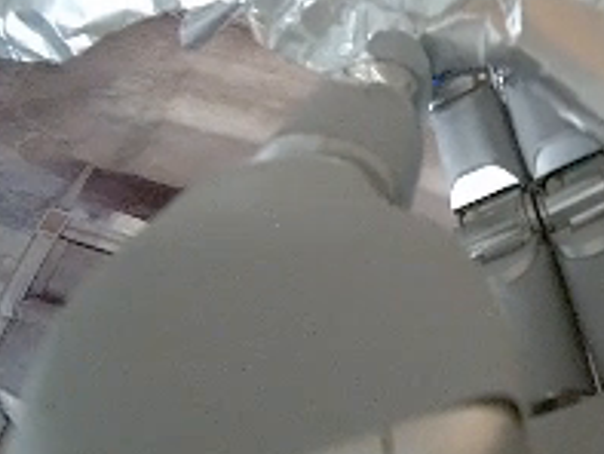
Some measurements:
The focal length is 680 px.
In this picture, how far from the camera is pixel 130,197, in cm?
72.4 cm
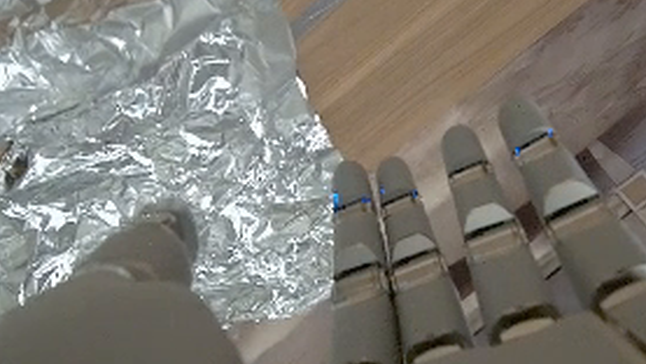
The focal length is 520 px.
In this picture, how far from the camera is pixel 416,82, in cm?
49.2 cm
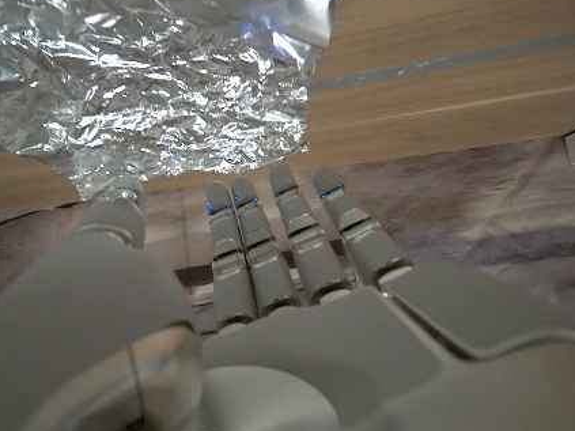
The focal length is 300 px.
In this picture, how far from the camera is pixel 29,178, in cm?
42.0 cm
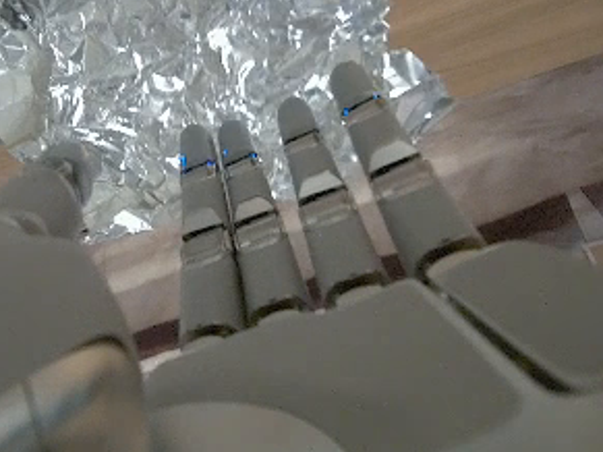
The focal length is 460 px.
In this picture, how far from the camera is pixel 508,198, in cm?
50.5 cm
